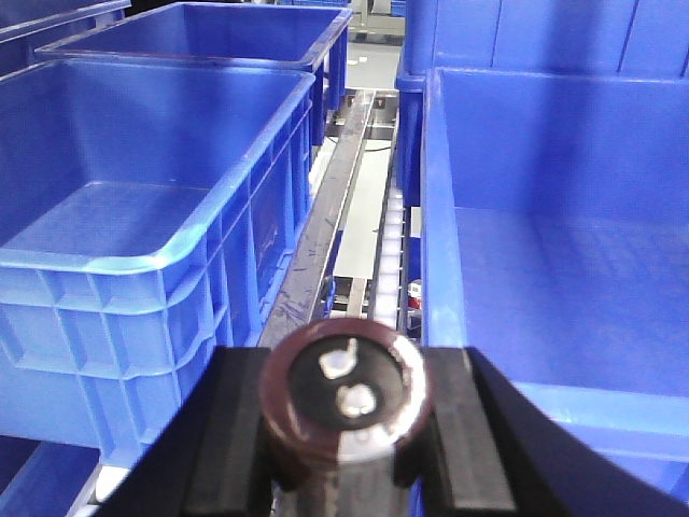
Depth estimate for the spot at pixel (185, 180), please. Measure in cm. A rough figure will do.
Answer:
67 cm
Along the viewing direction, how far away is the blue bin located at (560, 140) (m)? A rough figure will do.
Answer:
0.58 m
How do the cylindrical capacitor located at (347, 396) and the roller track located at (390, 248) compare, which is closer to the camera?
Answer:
the cylindrical capacitor
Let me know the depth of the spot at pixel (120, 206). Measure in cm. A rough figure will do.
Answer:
63 cm
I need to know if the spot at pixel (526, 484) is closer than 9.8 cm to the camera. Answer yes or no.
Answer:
yes
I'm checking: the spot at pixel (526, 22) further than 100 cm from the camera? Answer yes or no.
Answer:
no
